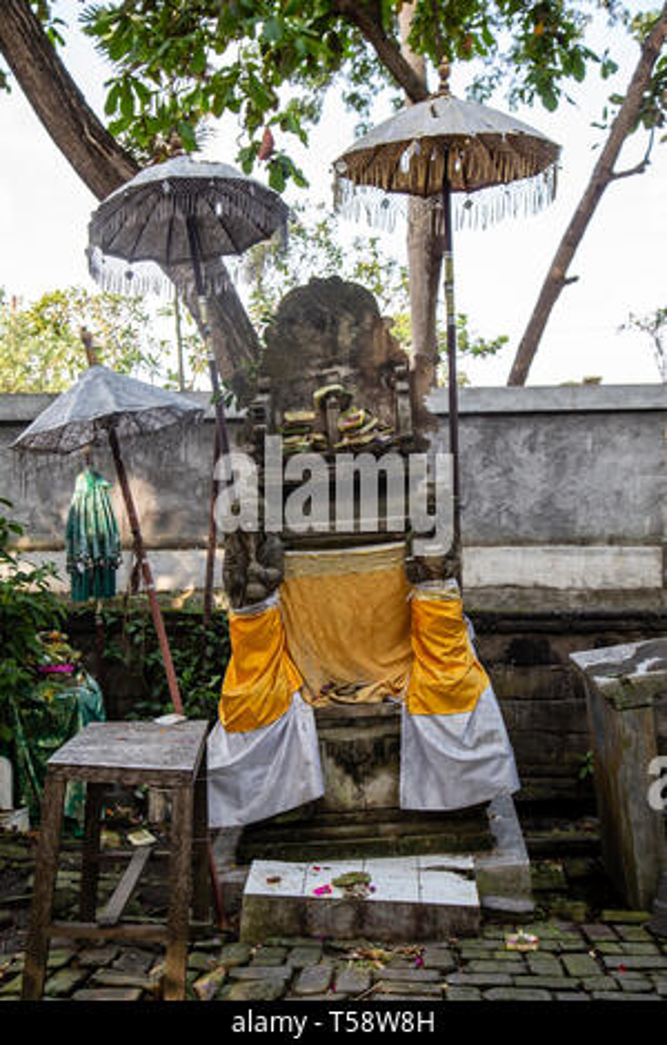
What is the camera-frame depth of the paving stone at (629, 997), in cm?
334.8
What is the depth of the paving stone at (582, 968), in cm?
363.9
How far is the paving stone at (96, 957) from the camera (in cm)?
362.3
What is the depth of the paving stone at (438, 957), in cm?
369.7
